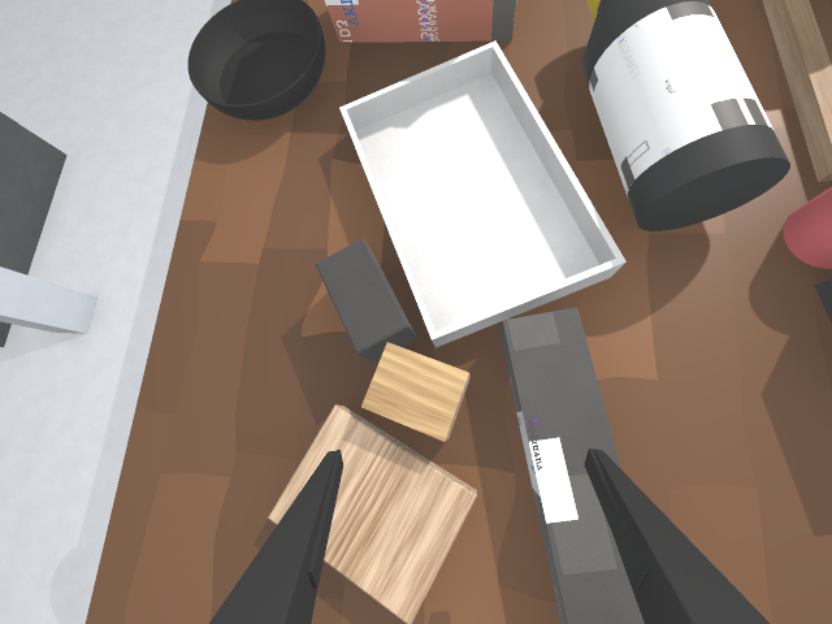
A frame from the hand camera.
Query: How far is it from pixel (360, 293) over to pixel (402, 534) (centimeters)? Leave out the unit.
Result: 10.7
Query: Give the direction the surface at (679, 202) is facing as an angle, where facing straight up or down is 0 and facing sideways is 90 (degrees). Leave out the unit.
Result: 90
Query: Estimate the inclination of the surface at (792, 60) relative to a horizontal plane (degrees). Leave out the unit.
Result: 90
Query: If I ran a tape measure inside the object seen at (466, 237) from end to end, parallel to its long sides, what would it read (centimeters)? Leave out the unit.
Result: 13.8
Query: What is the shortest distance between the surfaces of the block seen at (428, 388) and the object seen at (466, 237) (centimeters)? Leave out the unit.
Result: 0.9
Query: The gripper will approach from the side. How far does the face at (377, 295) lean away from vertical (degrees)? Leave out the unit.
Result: 90
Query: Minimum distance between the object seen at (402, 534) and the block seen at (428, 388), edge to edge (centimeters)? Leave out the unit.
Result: 0.7
